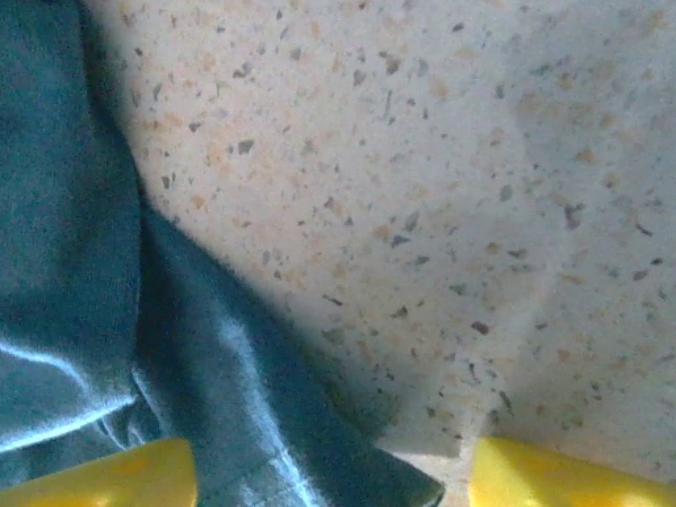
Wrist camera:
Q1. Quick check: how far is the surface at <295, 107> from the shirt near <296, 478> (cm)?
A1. 6.7 centimetres

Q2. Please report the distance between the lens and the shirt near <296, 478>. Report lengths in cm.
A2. 9.3 centimetres

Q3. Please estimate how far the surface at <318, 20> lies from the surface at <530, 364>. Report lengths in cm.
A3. 6.5 centimetres

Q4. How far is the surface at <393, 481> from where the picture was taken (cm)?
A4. 8.8 centimetres

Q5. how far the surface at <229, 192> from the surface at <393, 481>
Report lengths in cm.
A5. 6.1 centimetres

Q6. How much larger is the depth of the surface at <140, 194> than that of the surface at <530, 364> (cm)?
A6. 2.5 centimetres

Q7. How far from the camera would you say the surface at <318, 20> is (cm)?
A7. 8.3 centimetres

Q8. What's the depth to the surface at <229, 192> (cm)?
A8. 9.9 centimetres

